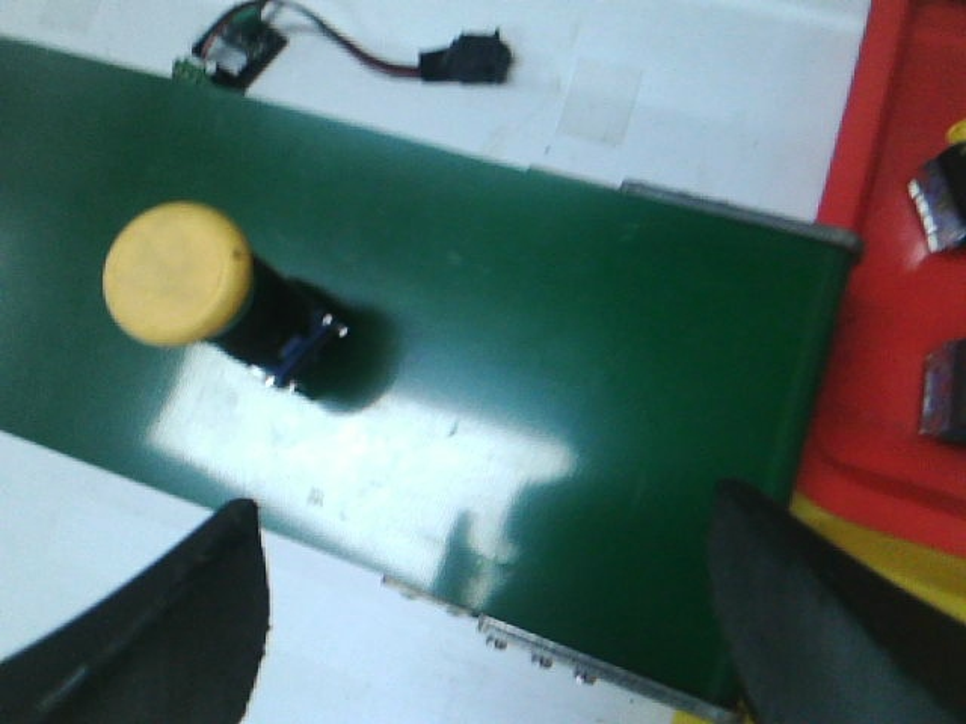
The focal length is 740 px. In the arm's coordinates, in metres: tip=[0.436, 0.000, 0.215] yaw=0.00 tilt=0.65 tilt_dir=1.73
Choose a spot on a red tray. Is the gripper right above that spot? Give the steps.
Red tray: pixel (886, 478)
Where the gripper would land: (542, 553)
Error right in the picture ≈ 0.123 m
Error up in the picture ≈ 0.025 m
Picture right, in the arm's axes = (cos(yaw), sin(yaw)) = (cos(0.00), sin(0.00)) = (1.000, 0.000)
Picture up, in the arm's axes = (-sin(yaw), cos(yaw)) = (0.000, 1.000)
Move = error right × picture right + error up × picture up = 0.123 × (1.000, 0.000) + 0.025 × (0.000, 1.000) = (0.123, 0.025) m
New position = tip + move = (0.436, 0.000) + (0.123, 0.025) = (0.559, 0.025) m
Distance to move = √(0.123² + 0.025²) = 0.126 m
Lined up (within 0.02 m)? 0.126 ≥ 0.02, so no
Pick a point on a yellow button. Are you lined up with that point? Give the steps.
Yellow button: pixel (178, 263)
Where the gripper would land: (542, 553)
Error right in the picture ≈ -0.079 m
Error up in the picture ≈ 0.067 m
Picture right, in the arm's axes = (cos(yaw), sin(yaw)) = (cos(0.00), sin(0.00)) = (1.000, 0.000)
Picture up, in the arm's axes = (-sin(yaw), cos(yaw)) = (0.000, 1.000)
Move = error right × picture right + error up × picture up = -0.079 × (1.000, 0.000) + 0.067 × (0.000, 1.000) = (-0.079, 0.067) m
New position = tip + move = (0.436, 0.000) + (-0.079, 0.067) = (0.357, 0.067) m
Distance to move = √((-0.079)² + 0.067²) = 0.104 m
Lined up (within 0.02 m)? 0.104 ≥ 0.02, so no
